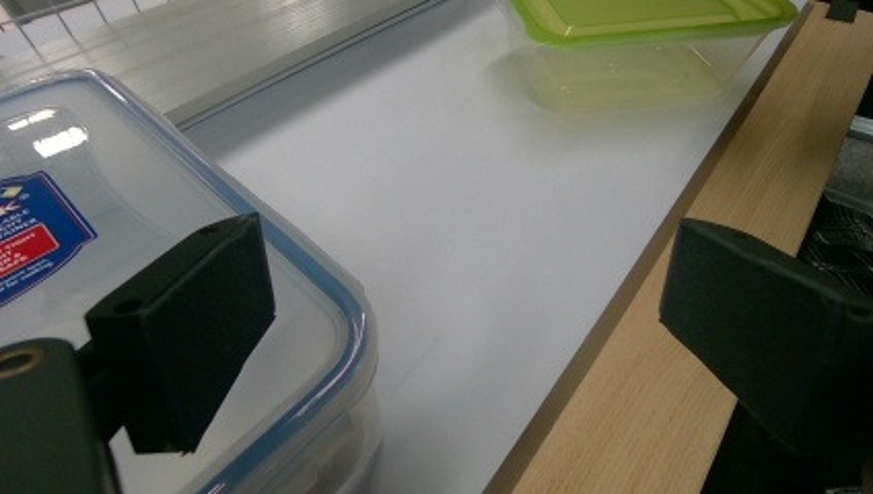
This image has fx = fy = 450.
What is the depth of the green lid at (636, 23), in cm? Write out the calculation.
True span ≈ 14.2 cm
Edge pixels: (524, 23), (785, 23)
Apparent span = 785 − 524 = 261 px
Distance = focal length × true span / apparent span = 450 × 14.2 / 261 = 24.5 cm
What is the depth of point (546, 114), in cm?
27.4
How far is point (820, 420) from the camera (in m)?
0.07
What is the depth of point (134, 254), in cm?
19.9
